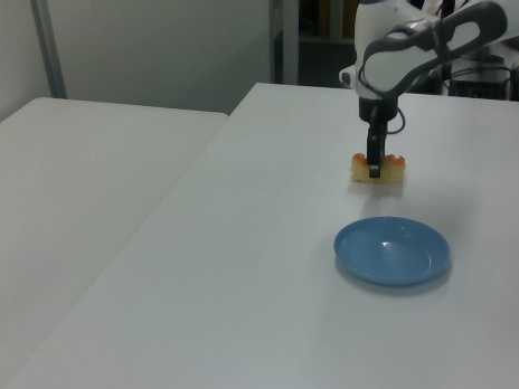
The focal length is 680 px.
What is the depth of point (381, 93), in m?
1.172
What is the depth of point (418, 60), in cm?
109.9
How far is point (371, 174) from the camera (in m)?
1.394
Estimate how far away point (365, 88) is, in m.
1.294
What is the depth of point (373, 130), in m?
1.346
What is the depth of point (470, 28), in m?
1.026
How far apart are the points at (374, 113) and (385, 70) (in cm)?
19.1
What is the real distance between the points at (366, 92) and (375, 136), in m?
0.090
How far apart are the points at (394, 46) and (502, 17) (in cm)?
17.4
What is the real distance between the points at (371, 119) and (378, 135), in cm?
3.8
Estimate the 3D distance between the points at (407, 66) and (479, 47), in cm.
11.5
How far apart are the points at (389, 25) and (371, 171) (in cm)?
29.7
